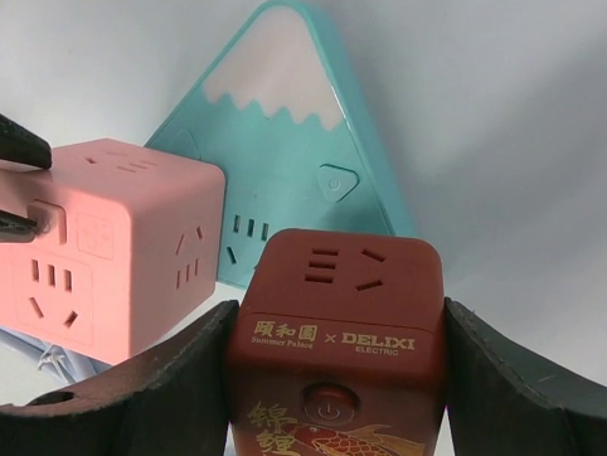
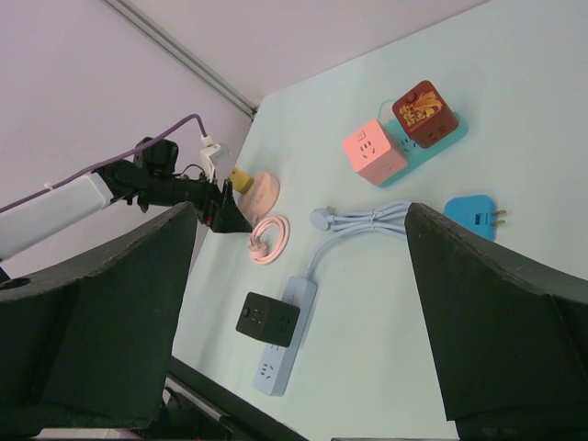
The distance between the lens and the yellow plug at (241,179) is 0.754 m.
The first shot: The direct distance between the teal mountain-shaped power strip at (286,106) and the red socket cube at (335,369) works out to 0.110 m.
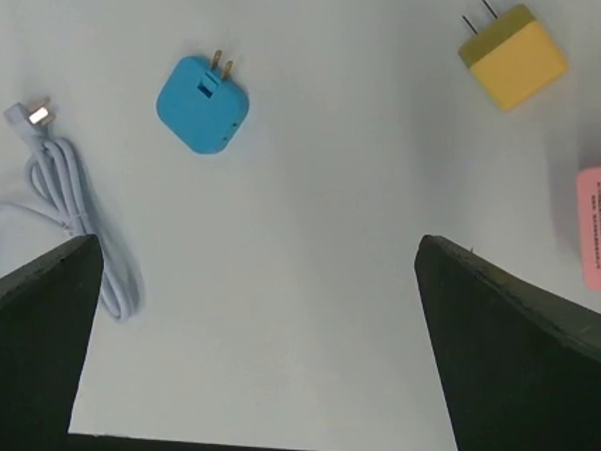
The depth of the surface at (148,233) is 0.455 m.
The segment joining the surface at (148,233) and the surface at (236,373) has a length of 0.134 m.
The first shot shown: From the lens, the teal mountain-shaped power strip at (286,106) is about 0.192 m away.
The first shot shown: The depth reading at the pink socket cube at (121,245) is 0.156 m.
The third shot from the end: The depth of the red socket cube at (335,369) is 0.118 m.
